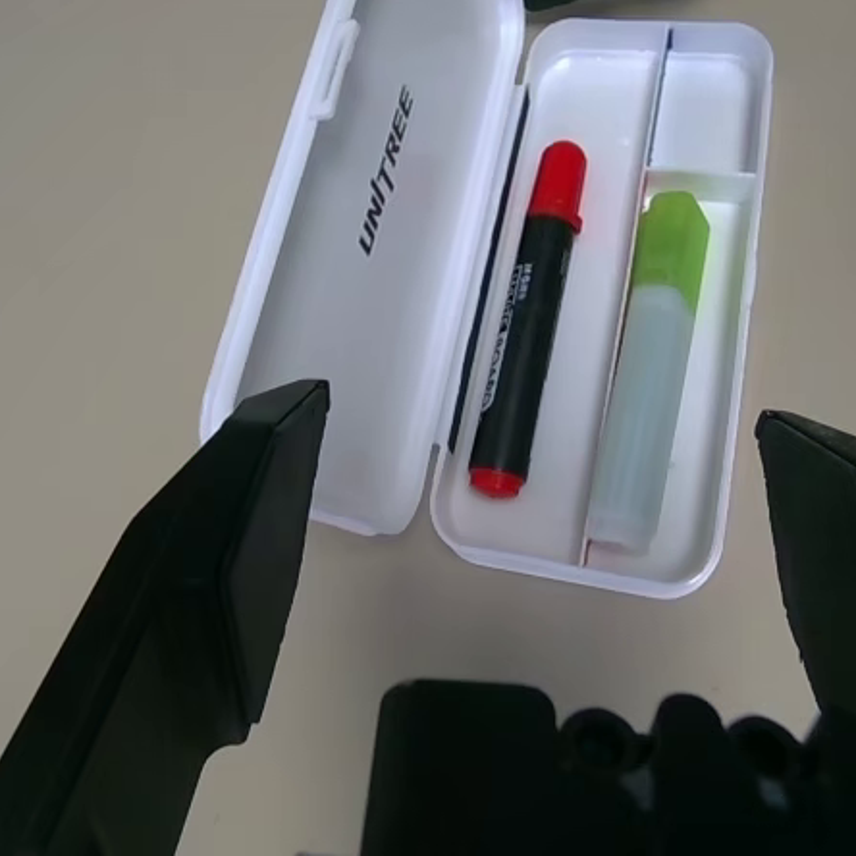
Quick check: the lime-green highlighter wider than 0.85 centimetres? Yes or no? Answer: yes
Quick check: the marker at x=554, y=224 wider than 0.7 centimetres? Yes or no? Answer: yes
Work out how far the marker at x=554, y=224 is from the camera's viewpoint. Round it. Answer: 25 centimetres
How far is the lime-green highlighter from me, looking through this camera? Round it. Answer: 24 centimetres
Check the length of the lime-green highlighter. Round it. Answer: 11 centimetres
